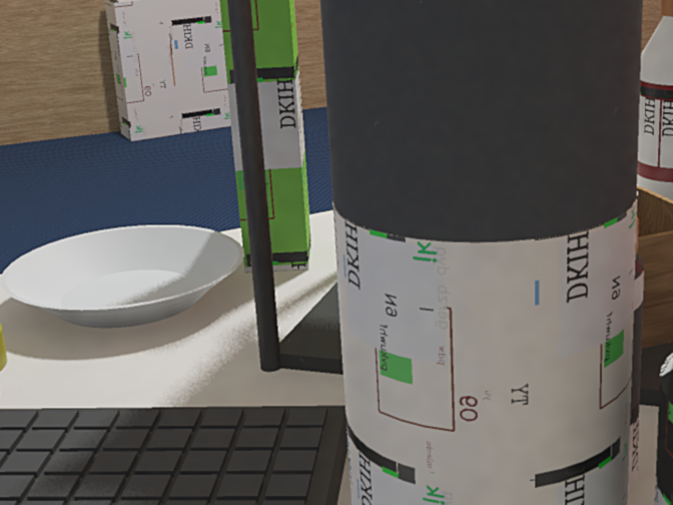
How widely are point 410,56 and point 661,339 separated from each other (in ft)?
1.096

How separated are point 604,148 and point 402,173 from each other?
0.053 meters

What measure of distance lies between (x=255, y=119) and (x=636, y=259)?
0.201m

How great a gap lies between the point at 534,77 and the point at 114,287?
0.469 m

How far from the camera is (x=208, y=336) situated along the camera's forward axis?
633 mm

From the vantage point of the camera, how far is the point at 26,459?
480 mm

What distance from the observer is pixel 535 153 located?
282mm

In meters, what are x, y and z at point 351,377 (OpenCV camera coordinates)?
(0.004, 0.037, 0.335)

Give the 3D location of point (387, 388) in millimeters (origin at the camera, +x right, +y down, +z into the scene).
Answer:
(14, 38, 318)

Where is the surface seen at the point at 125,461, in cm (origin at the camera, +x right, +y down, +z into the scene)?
(-8.7, 8.6, 47.3)

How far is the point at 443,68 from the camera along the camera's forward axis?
0.276 meters

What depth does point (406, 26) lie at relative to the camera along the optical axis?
0.909 ft

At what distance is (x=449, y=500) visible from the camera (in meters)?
0.318

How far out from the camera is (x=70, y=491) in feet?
1.492

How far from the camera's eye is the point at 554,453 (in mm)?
312

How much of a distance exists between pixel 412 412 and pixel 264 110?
400 millimetres

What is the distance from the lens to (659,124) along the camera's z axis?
793 millimetres
